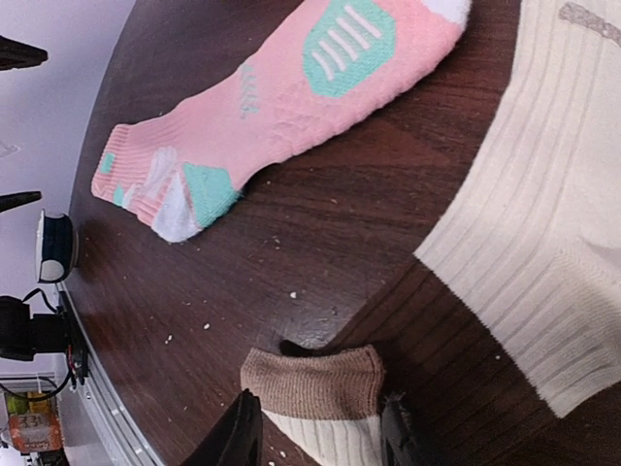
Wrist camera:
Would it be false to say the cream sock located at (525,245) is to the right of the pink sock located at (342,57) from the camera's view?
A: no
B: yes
A
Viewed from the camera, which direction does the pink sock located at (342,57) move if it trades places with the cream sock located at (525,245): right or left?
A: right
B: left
A
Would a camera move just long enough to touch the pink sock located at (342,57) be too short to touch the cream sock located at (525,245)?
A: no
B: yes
A
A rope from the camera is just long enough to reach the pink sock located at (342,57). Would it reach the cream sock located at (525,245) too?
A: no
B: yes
B
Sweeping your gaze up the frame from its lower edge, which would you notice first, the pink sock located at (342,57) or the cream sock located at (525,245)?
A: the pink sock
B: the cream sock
B
